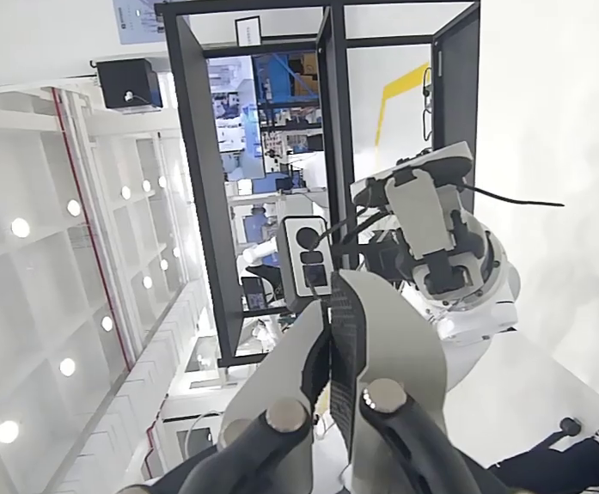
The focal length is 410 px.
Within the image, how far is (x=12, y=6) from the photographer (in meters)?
2.691

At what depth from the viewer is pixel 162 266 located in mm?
5651

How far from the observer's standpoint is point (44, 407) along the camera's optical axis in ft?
10.547

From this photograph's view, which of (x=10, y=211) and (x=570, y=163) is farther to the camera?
(x=10, y=211)

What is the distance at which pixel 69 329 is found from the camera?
3661mm

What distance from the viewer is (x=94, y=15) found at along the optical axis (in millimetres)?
2731

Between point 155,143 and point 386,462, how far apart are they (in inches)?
234.43

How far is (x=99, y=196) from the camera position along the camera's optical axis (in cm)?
421.4

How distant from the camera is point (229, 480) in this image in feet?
0.228

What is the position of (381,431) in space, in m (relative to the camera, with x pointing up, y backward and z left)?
(-0.035, -0.074, -0.014)

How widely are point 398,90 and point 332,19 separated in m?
1.903

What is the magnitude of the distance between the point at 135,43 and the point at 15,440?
2.794 meters

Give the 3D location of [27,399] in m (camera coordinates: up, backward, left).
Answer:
(-1.123, -3.069, 1.992)

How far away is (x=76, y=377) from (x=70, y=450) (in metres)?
0.604

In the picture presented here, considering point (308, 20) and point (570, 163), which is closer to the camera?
point (570, 163)

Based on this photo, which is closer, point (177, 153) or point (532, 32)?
point (532, 32)

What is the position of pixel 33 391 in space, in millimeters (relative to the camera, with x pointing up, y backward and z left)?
(-1090, -3156, 1993)

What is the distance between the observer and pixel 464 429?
2.022 m

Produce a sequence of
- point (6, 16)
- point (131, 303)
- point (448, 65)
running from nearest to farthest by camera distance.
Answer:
point (448, 65) → point (6, 16) → point (131, 303)

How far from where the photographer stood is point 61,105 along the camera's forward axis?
394.9 cm

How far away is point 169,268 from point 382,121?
3.785 metres

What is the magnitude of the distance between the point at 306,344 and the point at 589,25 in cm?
42.2

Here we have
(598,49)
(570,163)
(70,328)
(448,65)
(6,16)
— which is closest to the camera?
(598,49)
